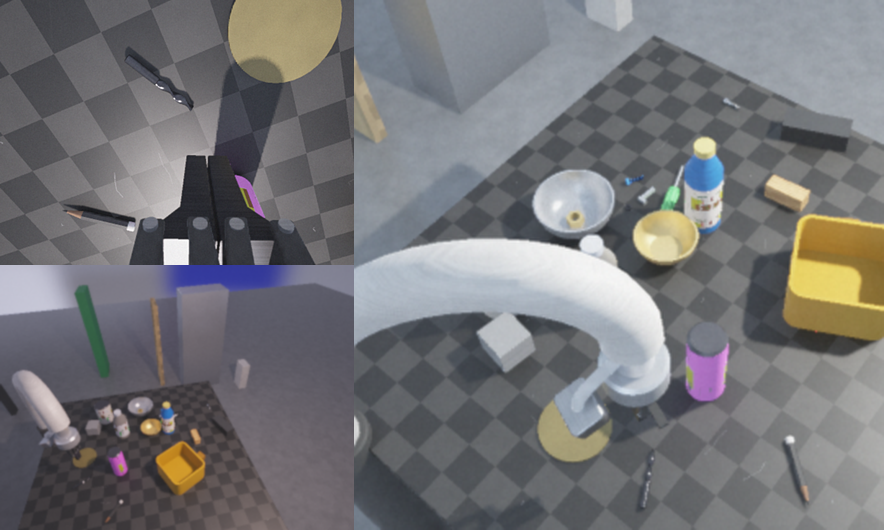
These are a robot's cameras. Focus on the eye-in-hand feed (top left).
Measured left/right from the fingertips, the drill bit at x=156, y=80 sits 4 centimetres to the left.
In end-effector coordinates, the vertical delta from the gripper's pointing axis to the coaster at x=283, y=27 is 6 centimetres up.
For the fingers to line up with the pencil at x=103, y=219, the hand should shift 12 centimetres to the left.
The z-distance from the camera to the drill bit at x=156, y=80 is 22 centimetres.
The axial distance from the jaws to the pencil at x=103, y=219 is 12 centimetres.
Lining my fingers up with the coaster at x=283, y=27 takes a sideways move of 8 centimetres to the right.
